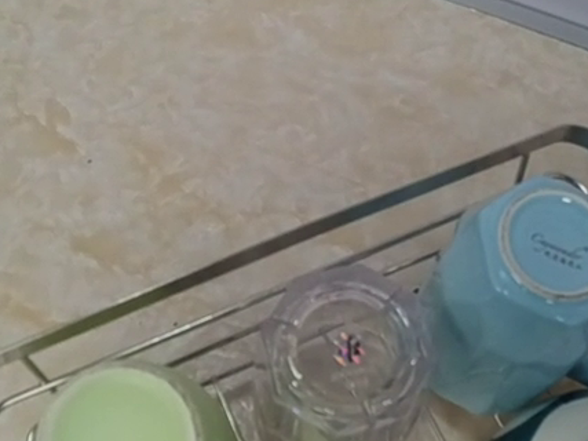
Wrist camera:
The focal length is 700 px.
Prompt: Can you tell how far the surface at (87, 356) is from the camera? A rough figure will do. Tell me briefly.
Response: Depth: 373mm.

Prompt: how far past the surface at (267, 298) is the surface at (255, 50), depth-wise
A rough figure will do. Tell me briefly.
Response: The surface at (255, 50) sits 82mm further back.

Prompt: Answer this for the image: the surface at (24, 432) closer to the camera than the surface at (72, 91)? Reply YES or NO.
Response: YES

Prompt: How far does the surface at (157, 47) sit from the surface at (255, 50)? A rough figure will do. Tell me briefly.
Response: Looks like 68mm.

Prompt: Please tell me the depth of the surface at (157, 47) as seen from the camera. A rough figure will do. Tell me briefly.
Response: Looks like 474mm.

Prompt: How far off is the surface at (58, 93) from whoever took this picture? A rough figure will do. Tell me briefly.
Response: It's 456mm away.

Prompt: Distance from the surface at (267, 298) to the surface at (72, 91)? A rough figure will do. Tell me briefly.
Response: Around 198mm, point to point.

